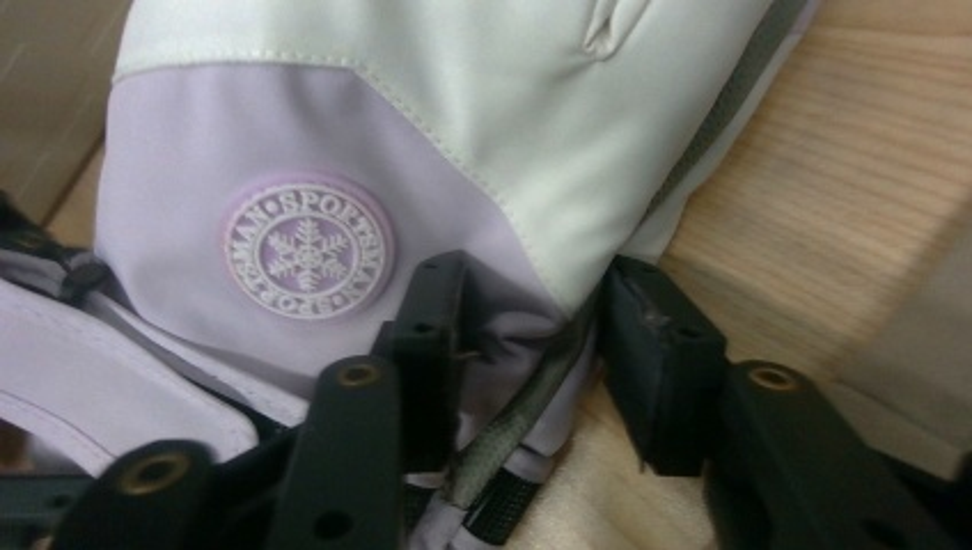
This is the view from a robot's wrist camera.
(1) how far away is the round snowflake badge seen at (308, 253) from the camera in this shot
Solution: 0.103 m
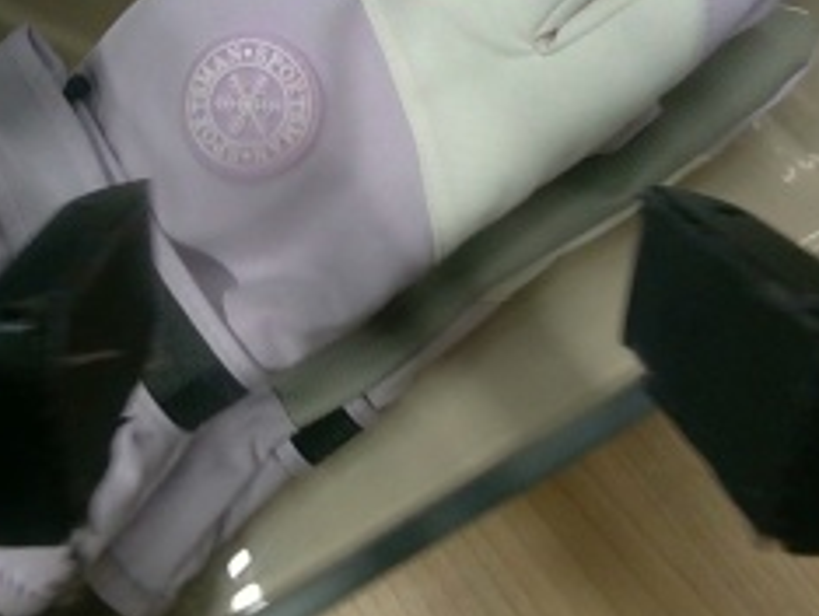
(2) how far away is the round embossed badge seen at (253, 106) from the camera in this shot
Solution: 0.160 m
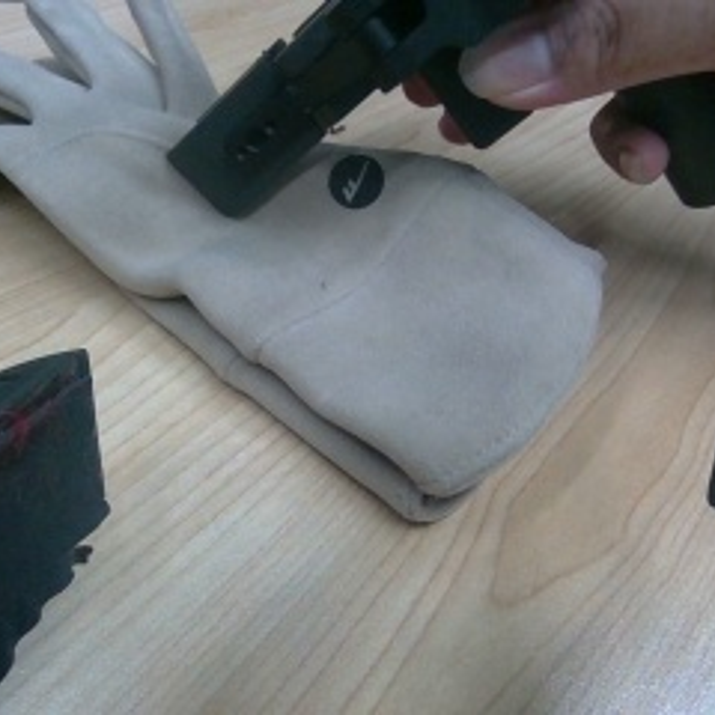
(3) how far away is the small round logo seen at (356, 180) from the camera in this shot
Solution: 0.170 m
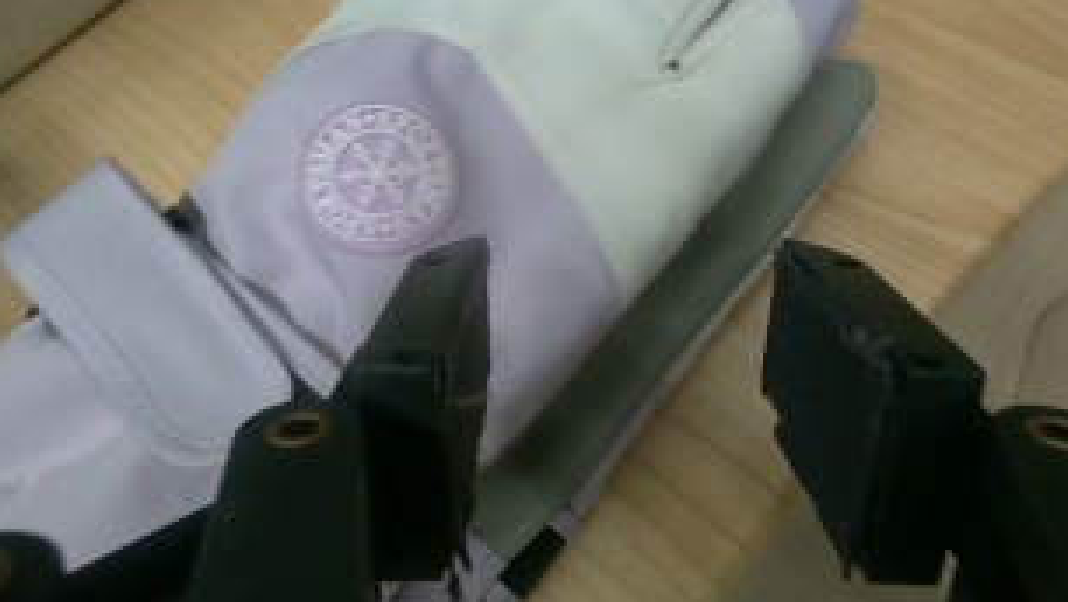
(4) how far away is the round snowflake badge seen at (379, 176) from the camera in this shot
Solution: 0.141 m
